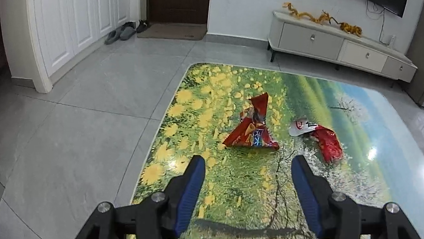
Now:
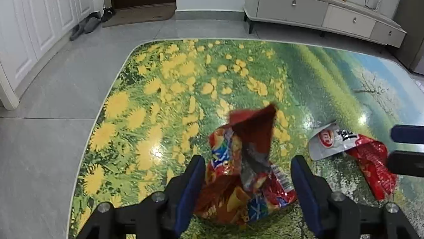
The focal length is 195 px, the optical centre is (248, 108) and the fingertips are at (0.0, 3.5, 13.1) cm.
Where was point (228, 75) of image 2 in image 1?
[251, 90]
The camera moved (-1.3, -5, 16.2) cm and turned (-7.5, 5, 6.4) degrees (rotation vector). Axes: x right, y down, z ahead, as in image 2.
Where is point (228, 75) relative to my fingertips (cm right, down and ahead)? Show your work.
Same point in image 1: (251, 90)
Lens distortion: small
With the camera's turn undone = (251, 90) rotated by (7.5, -5, -6.4) degrees = (230, 64)
Parallax in y = 64 - 75 = -11 px
Pixels from centre = 64 - 108 = -44 px
Depth = (focal length · move down - pixels from centre · move ahead) / parallax = (195 · (-5) - (-44) · 16.2) / (-11) = (-975 - (-712.8)) / (-11) = -262.2 / (-11) = 23.8 cm
Right of the camera = (x - centre x) · depth / focal length = (228 - 248) · 23.8 / 195 = -2.4 cm
Down from the camera = (y - centre y) · depth / focal length = (75 - 108) · 23.8 / 195 = -4.0 cm
From the fingertips = (right, down, depth) - fingertips = (-2.4, -4.0, 23.8) - (0.0, 3.5, 13.1) = (-2.4, -7.5, 10.7) cm
Between the fingers? no
